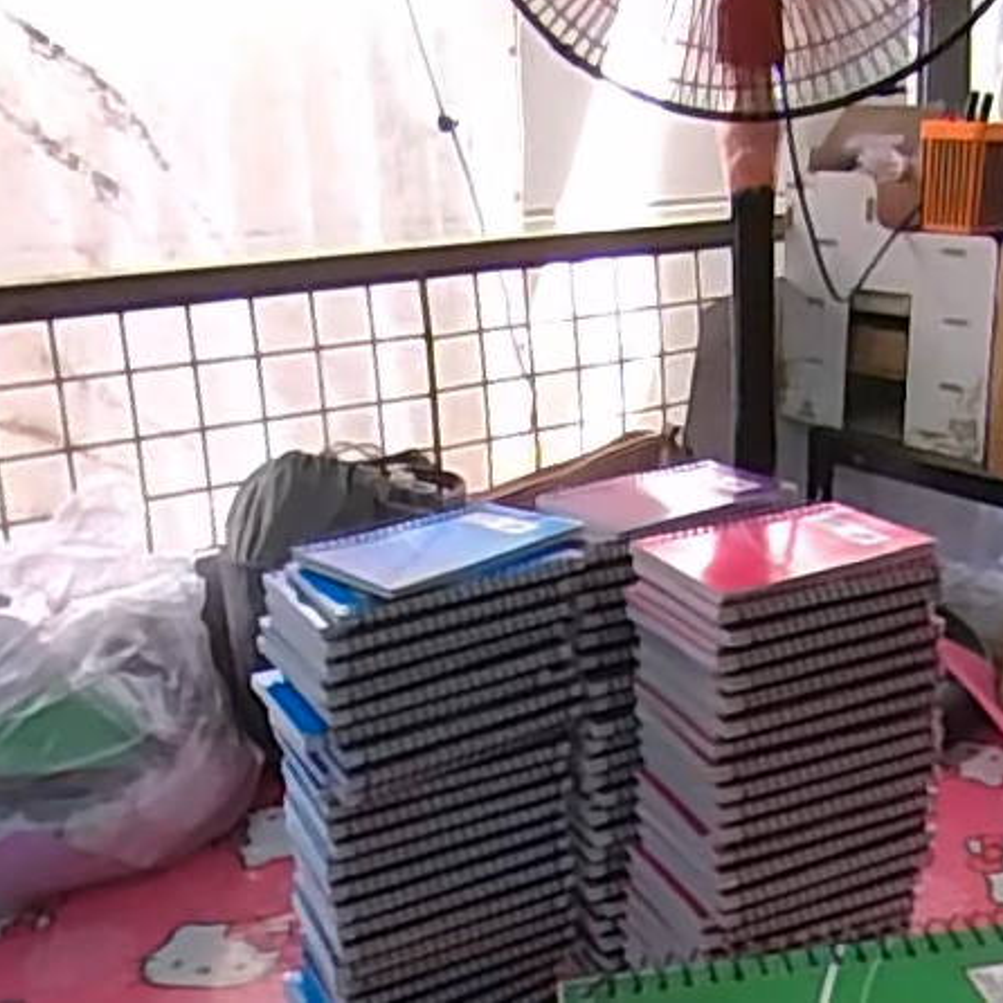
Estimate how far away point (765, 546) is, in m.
0.624
